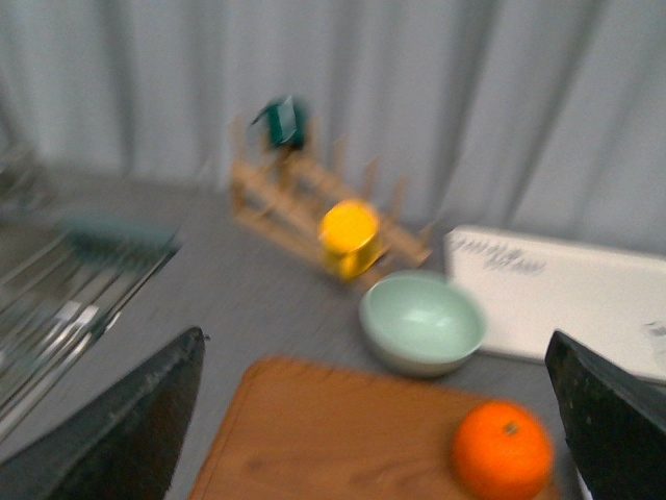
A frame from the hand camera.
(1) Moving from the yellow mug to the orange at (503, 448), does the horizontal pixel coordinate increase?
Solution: yes
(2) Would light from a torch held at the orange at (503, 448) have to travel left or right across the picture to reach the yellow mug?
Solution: left
